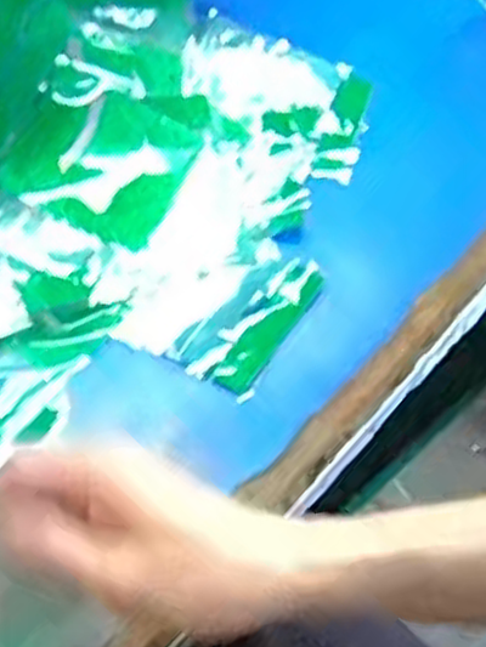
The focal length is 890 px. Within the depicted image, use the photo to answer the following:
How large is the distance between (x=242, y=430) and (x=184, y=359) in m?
0.06

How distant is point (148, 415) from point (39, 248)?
0.422 ft

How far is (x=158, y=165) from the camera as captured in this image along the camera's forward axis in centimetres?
58.2

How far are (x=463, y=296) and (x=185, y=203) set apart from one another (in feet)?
0.63

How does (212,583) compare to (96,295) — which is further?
(96,295)

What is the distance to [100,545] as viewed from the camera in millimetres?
329

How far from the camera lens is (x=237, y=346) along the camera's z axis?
532 mm

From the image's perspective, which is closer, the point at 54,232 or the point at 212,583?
the point at 212,583

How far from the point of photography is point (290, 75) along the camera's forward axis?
2.188ft

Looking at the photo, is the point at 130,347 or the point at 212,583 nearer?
the point at 212,583

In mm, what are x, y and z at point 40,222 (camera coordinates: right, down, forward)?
(-126, -61, 554)

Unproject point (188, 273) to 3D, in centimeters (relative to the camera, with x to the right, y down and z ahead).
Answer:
(-3.4, -3.0, 56.0)

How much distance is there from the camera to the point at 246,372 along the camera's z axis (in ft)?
1.72

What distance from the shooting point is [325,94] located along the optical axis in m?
0.68

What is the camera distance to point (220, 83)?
0.65m

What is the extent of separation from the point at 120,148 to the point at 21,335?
0.472 ft

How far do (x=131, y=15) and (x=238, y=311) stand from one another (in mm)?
234

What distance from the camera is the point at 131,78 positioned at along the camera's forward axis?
614mm

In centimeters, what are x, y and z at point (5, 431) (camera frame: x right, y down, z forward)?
(-13.5, 6.1, 49.2)

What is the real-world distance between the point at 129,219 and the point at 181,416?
5.48 inches

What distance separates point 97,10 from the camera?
25.12 inches
